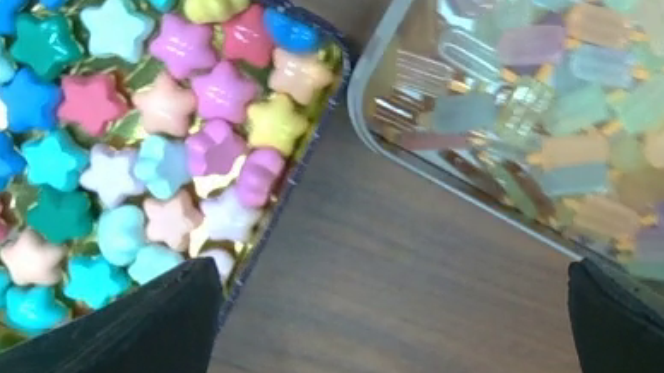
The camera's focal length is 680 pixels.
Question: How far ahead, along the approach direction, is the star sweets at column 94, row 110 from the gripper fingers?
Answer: I'd say 9.5 centimetres.

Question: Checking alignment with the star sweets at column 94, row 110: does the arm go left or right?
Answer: Left, no doubt.

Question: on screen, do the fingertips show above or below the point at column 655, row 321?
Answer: The fingertips appear above the point at column 655, row 321 in the camera image.

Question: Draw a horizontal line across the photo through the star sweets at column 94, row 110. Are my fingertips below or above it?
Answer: In the photo, the fingertips are below the star sweets at column 94, row 110.

